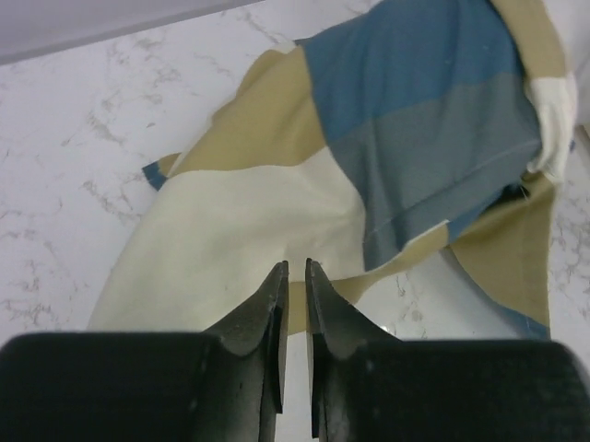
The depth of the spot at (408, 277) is 43.3cm.
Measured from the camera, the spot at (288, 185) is 22.1cm away.
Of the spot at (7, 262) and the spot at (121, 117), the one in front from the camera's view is the spot at (7, 262).
